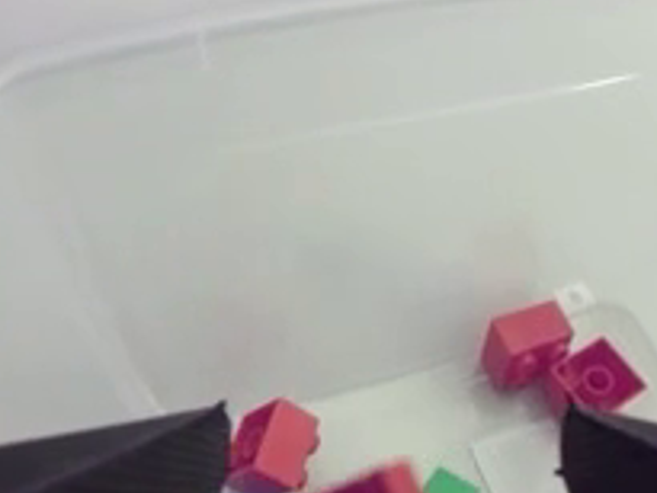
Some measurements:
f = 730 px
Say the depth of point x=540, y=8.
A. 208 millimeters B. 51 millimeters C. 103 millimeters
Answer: A
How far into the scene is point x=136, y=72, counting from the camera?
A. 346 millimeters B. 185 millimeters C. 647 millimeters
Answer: B
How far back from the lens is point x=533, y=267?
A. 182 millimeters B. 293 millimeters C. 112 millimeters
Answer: B
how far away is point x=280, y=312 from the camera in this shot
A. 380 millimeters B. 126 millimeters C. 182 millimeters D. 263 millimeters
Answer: D
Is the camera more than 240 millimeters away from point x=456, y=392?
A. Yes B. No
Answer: A
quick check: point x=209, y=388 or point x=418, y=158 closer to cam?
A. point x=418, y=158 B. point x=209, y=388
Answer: A
